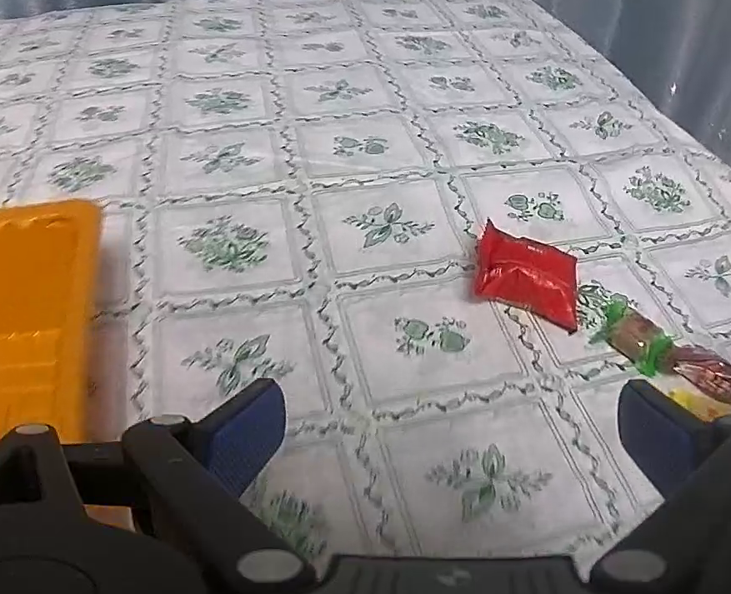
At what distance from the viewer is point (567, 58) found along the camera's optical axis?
57.6cm

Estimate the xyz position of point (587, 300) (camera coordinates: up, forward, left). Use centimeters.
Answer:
(-0.3, 34.9, -12.9)

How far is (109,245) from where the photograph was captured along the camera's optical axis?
36.1cm

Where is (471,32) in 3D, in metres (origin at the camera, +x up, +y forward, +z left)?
(0.281, 0.610, -0.108)

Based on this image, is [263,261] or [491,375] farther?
[263,261]

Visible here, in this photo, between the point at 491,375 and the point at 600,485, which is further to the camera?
the point at 491,375

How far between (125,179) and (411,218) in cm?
20.0

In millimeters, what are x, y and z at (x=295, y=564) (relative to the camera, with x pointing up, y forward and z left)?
(-30, 66, 9)

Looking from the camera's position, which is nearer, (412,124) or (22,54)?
(412,124)

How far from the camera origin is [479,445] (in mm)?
282

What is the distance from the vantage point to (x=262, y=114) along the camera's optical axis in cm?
47.2

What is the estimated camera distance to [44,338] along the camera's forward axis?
0.308 m

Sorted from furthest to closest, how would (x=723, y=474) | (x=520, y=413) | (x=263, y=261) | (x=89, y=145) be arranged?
(x=89, y=145) → (x=263, y=261) → (x=520, y=413) → (x=723, y=474)

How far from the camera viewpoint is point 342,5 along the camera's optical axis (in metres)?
0.646

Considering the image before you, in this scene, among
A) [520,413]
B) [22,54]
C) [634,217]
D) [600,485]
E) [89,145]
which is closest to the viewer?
[600,485]

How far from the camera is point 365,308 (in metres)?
0.339

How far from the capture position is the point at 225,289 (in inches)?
13.58

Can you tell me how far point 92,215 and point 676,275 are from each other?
345 mm

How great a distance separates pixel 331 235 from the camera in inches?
14.87

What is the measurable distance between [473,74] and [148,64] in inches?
12.02

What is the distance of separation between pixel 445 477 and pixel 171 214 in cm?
23.6

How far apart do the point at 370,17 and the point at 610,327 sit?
45.7cm

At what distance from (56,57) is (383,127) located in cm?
35.5
